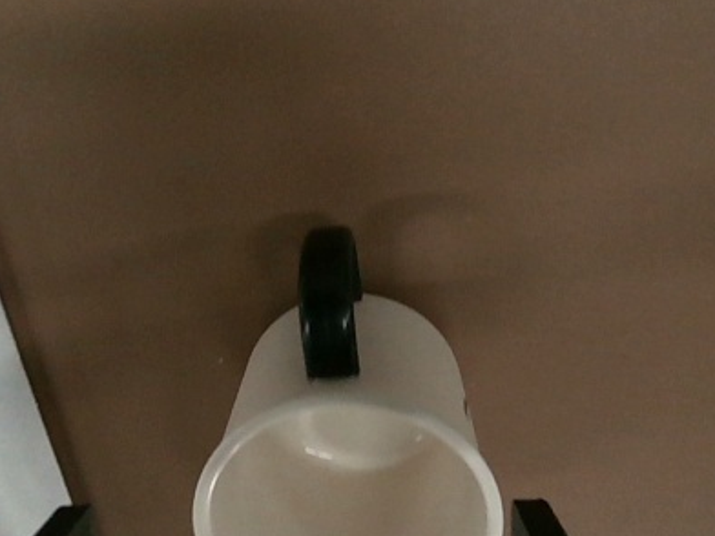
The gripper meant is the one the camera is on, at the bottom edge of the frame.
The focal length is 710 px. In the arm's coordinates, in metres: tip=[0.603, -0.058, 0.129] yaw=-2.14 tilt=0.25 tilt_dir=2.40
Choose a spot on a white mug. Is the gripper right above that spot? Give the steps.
White mug: at (351, 504)
Where the gripper would land: (319, 413)
Offset right in the image: about 0.006 m
Offset up in the image: about -0.082 m
Image right, in the arm's axes = (cos(yaw), sin(yaw)) = (cos(-2.14), sin(-2.14)) = (-0.539, -0.842)
Image up, in the arm's axes = (-sin(yaw), cos(yaw)) = (0.842, -0.539)
Move = offset right * image right + offset up * image up = 0.006 * (-0.539, -0.842) + (-0.082) * (0.842, -0.539) = (-0.072, 0.039) m
Goal = tip + move = (0.603, -0.058) + (-0.072, 0.039) = (0.531, -0.019) m
Distance to move = sqrt((-0.072)^2 + 0.039^2) = 0.082 m
Lined up (within 0.02 m)? 0.082 >= 0.02, so no
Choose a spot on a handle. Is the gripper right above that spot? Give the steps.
Handle: at (331, 270)
Where the gripper would land: (319, 413)
Offset right in the image: about 0.003 m
Offset up in the image: about 0.035 m
Image right, in the arm's axes = (cos(yaw), sin(yaw)) = (cos(-2.14), sin(-2.14)) = (-0.539, -0.842)
Image up, in the arm's axes = (-sin(yaw), cos(yaw)) = (0.842, -0.539)
Move = offset right * image right + offset up * image up = 0.003 * (-0.539, -0.842) + 0.035 * (0.842, -0.539) = (0.028, -0.021) m
Goal = tip + move = (0.603, -0.058) + (0.028, -0.021) = (0.631, -0.079) m
Distance to move = sqrt(0.028^2 + (-0.021)^2) = 0.035 m
Lined up (within 0.02 m)? 0.035 >= 0.02, so no
